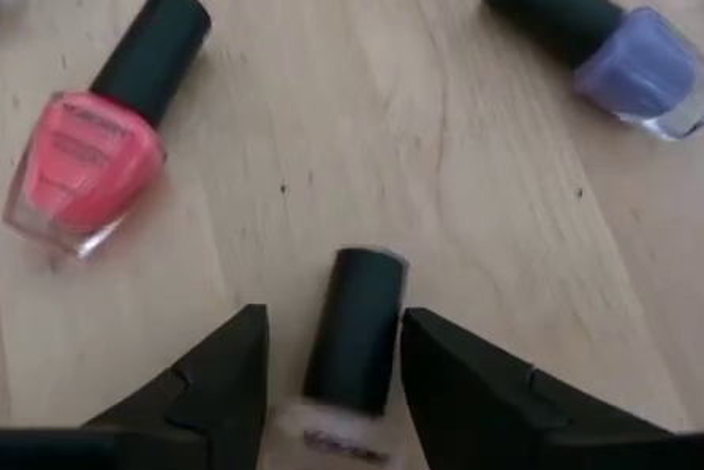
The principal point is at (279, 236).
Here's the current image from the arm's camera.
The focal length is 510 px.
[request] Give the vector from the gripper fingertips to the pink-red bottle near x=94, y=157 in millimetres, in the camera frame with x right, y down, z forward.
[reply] [-46, -34, -12]
